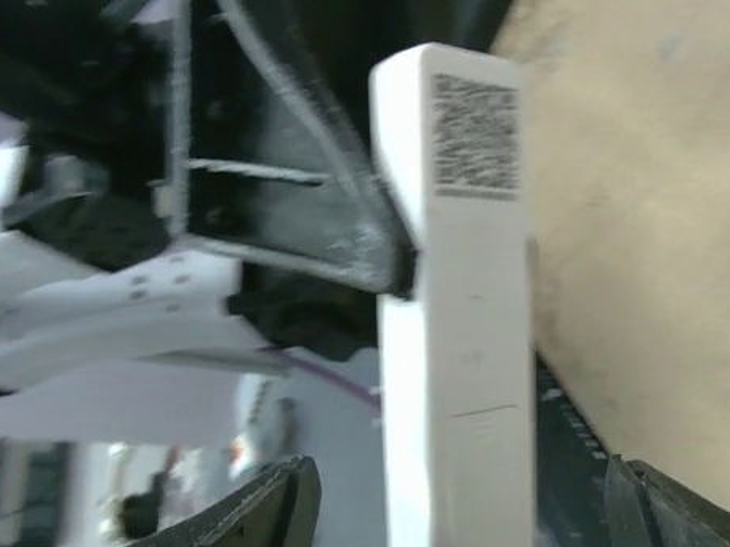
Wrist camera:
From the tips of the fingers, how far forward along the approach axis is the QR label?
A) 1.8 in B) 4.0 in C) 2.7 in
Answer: C
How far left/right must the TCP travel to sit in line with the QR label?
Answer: 0.1 in to the right
